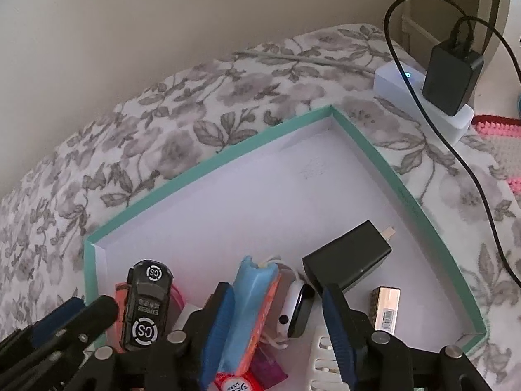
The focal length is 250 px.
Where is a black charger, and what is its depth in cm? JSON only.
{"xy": [347, 258], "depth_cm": 14.5}
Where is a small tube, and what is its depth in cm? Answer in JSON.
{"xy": [246, 390], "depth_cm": 14.4}
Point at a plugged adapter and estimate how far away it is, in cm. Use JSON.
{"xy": [453, 76], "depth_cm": 15.1}
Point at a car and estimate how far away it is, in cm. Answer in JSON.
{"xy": [147, 307], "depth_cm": 14.7}
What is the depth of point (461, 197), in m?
0.183
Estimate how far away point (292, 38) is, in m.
0.337
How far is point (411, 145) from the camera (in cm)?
21.5
